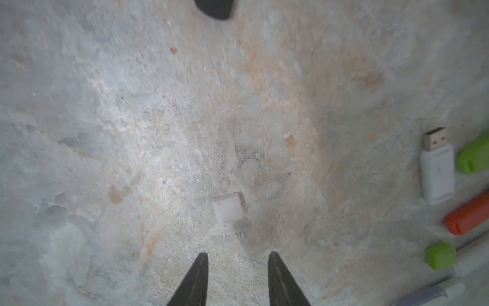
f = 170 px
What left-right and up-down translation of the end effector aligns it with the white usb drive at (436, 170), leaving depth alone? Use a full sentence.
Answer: Lining the jaws up with the white usb drive at (436, 170) requires a translation of 6.0 in to the right and 0.9 in up.
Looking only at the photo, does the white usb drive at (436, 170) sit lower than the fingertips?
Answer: No.
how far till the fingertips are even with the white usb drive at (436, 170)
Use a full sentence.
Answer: In the pointing direction, the distance still to close between the jaws and the white usb drive at (436, 170) is 2.2 in.
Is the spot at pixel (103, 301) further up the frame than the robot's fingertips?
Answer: No.
